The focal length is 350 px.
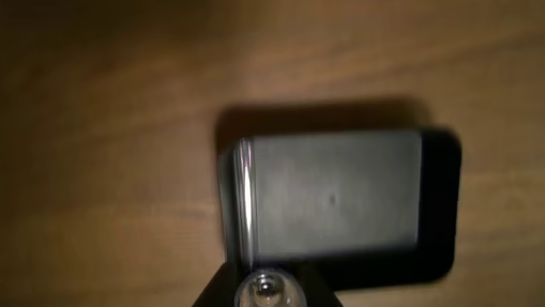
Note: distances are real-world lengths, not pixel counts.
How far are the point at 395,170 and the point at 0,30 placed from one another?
33.2cm

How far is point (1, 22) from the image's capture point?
0.829 ft

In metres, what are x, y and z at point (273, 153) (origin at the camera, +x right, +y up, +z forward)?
(0.001, 0.000, 0.290)

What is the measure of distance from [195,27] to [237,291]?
0.772ft

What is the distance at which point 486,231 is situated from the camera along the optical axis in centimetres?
33.1

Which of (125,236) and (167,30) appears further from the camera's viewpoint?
(125,236)

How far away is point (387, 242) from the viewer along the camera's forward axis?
1.040 ft

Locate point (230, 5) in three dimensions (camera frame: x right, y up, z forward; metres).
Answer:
(-0.032, 0.114, 0.268)

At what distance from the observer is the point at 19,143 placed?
0.888ft

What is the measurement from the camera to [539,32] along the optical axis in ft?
0.979

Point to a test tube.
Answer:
(270, 295)

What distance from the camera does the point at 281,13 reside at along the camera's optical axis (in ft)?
0.897

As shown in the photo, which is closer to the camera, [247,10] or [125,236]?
[247,10]

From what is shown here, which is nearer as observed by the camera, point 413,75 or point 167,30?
point 167,30

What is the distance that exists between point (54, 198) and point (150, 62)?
138 mm

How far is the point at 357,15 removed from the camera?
0.918 ft

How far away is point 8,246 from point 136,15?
0.723 ft

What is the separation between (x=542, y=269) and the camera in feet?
1.137
